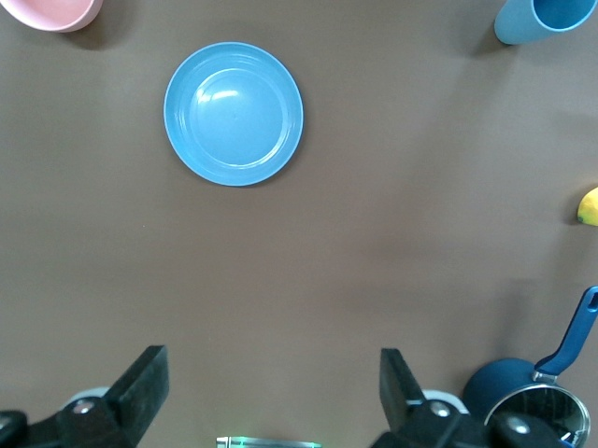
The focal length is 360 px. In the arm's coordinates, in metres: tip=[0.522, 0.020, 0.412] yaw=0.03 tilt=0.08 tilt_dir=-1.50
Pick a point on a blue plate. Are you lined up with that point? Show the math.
Blue plate: pixel (234, 107)
Going straight down, the gripper lands at: (290, 213)
Error right in the picture ≈ -0.082 m
Error up in the picture ≈ 0.160 m
Picture right, in the arm's axes = (cos(yaw), sin(yaw)) = (cos(0.03), sin(0.03)) = (1.000, 0.030)
Picture up, in the arm's axes = (-sin(yaw), cos(yaw)) = (-0.030, 1.000)
Move = error right * picture right + error up * picture up = -0.082 * (1.000, 0.030) + 0.160 * (-0.030, 1.000) = (-0.087, 0.158) m
Target = tip + move = (0.522, 0.020) + (-0.087, 0.158) = (0.435, 0.178) m
Distance to move = sqrt((-0.087)^2 + 0.158^2) = 0.180 m
Lined up (within 0.02 m)? 0.180 >= 0.02, so no
